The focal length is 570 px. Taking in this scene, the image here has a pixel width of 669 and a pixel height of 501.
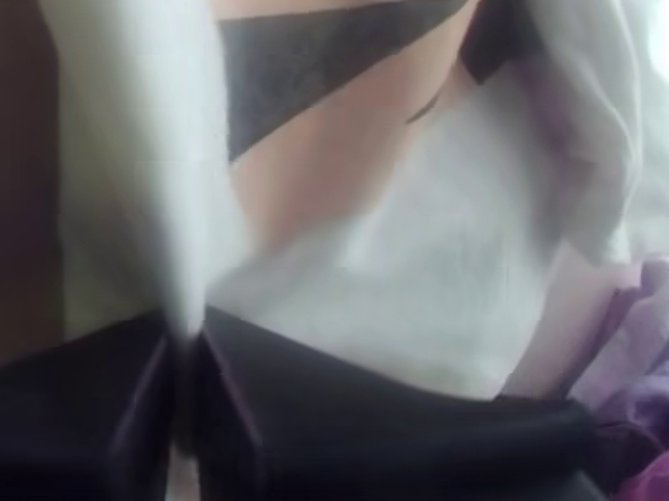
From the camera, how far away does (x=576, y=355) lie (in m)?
0.271

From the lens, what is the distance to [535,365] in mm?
242

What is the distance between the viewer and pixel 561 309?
251mm

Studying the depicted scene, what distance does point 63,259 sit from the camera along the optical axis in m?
0.110

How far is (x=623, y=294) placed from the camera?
11.50 inches

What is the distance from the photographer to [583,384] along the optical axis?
248mm

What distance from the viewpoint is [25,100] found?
102 mm

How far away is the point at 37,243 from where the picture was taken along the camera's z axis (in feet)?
0.354
